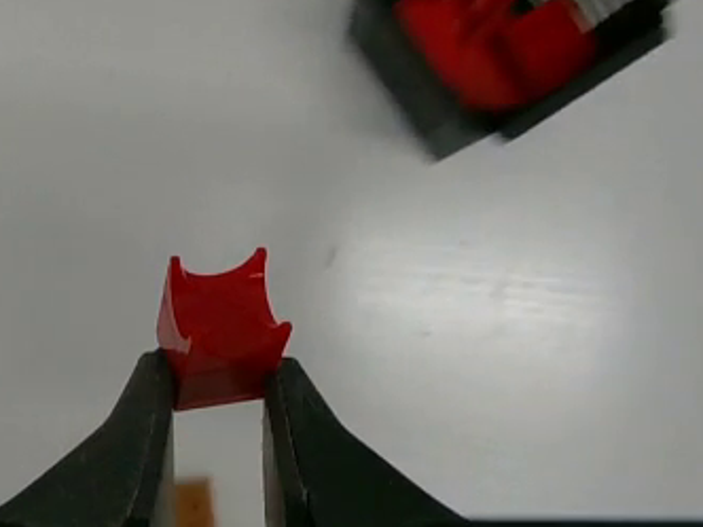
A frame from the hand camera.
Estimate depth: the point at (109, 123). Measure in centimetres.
The point at (109, 123) is at a depth of 38.7 cm.
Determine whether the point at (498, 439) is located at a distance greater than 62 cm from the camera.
No.
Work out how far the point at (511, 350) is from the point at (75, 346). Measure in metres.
Measured in 3D, the distance from the point at (511, 350) to the point at (75, 346) is 0.207 m.
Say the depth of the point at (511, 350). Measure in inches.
The distance from the camera to the point at (511, 350) is 15.8 in.
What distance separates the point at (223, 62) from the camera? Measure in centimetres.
Looking through the camera, the point at (223, 62) is about 39.0 cm away.
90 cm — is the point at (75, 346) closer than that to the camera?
Yes.
